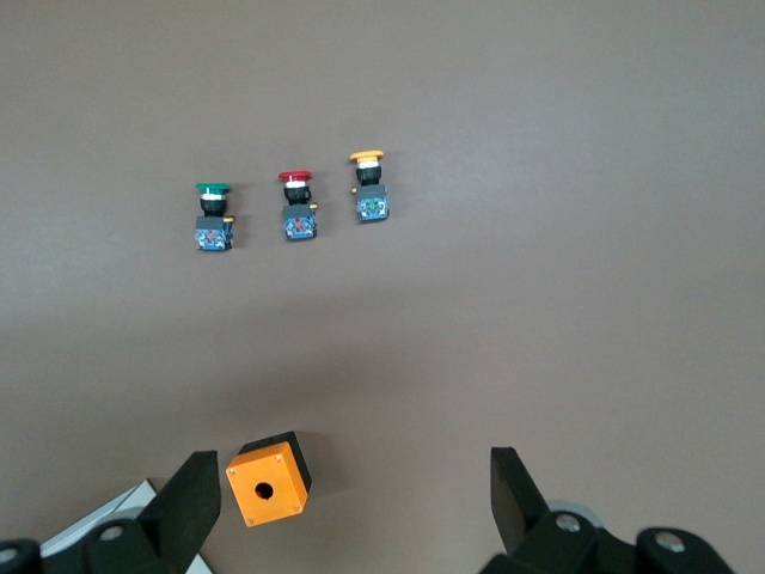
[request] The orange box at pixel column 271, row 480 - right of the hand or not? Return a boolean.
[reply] false
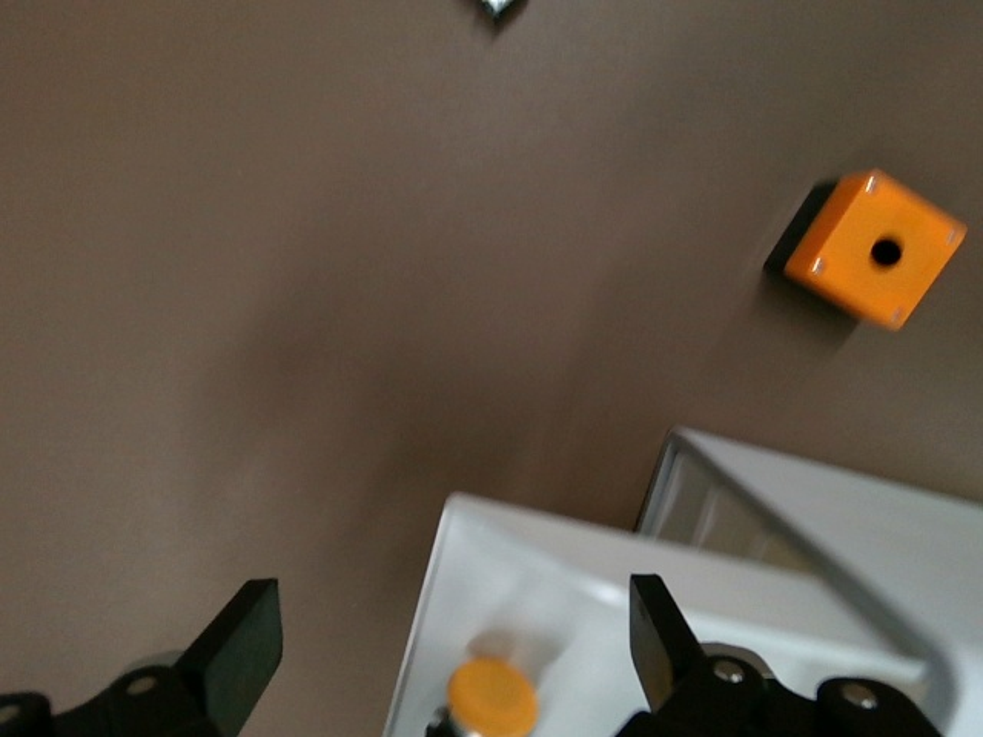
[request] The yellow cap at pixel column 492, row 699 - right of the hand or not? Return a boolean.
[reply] true
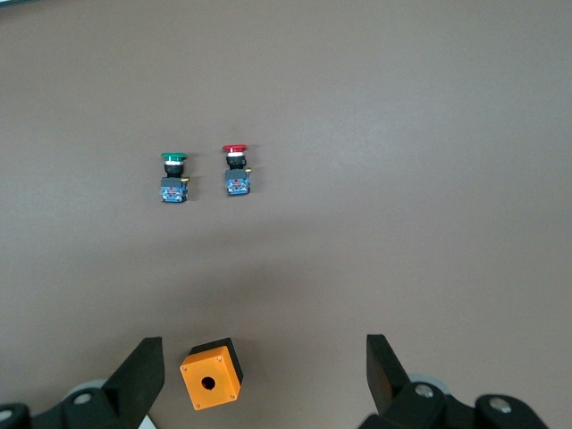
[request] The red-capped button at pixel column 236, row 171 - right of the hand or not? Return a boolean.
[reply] false
